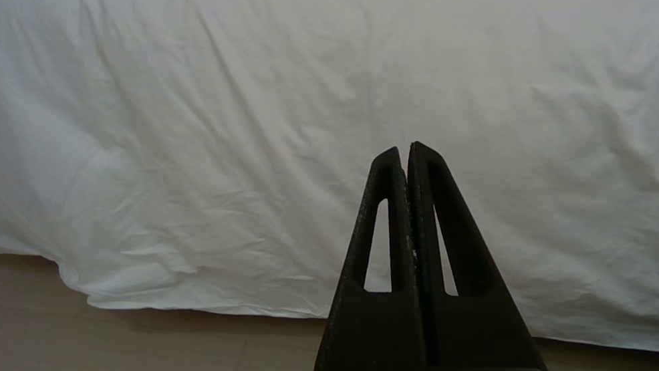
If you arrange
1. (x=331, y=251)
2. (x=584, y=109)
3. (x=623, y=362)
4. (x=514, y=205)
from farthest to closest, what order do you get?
(x=623, y=362), (x=331, y=251), (x=514, y=205), (x=584, y=109)

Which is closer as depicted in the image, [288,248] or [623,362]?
[288,248]

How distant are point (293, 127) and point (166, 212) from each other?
210mm

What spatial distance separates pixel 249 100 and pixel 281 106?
0.114 feet

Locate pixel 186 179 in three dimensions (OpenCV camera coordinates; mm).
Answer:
(-166, -8, 533)

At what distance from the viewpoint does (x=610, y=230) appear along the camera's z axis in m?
0.459

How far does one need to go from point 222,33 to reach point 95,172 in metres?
0.248

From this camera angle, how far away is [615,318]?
1.658 ft

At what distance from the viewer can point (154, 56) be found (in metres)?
0.504

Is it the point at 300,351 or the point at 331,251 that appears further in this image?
the point at 300,351

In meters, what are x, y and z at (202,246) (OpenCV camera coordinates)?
(-0.157, 0.076, 0.568)

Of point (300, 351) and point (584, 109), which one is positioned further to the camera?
point (300, 351)

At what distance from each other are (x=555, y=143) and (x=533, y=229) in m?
0.103

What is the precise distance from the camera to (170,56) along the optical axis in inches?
19.72

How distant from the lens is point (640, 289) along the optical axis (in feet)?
1.561

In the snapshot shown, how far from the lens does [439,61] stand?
44.8 centimetres

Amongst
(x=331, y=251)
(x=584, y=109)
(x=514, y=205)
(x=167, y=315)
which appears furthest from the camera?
(x=167, y=315)

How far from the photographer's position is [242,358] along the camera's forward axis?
2.537ft

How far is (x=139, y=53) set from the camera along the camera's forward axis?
19.98 inches

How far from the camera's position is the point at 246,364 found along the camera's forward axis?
0.765 m

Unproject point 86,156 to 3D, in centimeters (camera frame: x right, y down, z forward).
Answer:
(-30.1, -3.7, 57.2)

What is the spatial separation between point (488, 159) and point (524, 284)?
0.555 feet

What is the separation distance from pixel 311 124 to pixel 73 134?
30.9cm
